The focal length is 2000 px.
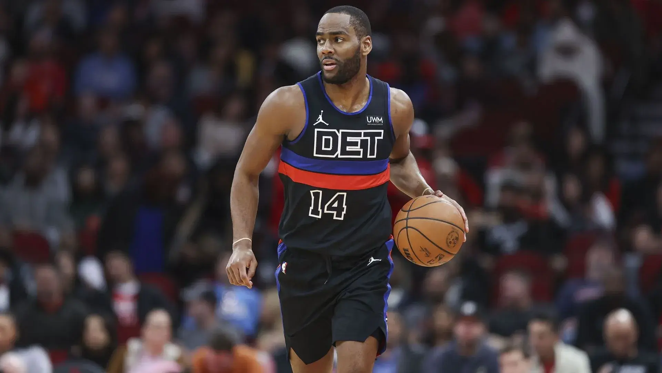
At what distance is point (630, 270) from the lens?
20500mm

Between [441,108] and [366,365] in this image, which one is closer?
[366,365]

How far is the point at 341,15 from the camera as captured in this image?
9.71 m

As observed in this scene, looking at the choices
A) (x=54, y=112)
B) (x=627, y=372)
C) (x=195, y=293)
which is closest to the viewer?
(x=627, y=372)

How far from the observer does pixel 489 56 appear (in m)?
28.4

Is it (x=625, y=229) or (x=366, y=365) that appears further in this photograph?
(x=625, y=229)

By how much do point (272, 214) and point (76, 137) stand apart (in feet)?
15.5

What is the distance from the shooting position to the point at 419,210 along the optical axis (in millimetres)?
10117

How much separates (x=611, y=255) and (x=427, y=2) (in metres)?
12.7

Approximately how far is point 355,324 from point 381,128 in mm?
1034

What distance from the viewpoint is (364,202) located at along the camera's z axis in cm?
984

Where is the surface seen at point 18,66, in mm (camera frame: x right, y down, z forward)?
(-4352, -1675, 27812)

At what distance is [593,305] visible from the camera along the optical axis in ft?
60.2

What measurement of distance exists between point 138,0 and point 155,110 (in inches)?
210

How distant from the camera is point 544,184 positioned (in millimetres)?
22156

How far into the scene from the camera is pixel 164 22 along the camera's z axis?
29.6 metres

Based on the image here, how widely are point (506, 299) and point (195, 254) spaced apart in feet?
14.1

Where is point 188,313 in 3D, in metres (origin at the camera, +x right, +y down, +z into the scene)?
(-1.49, 1.32, 20.80)

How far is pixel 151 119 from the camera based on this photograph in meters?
26.3

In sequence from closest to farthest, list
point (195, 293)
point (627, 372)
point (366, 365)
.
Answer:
point (366, 365) → point (627, 372) → point (195, 293)

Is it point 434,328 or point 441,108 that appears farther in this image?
point 441,108

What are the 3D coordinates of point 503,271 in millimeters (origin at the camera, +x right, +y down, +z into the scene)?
(1744, 857, 20203)

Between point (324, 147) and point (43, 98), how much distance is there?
1801 centimetres
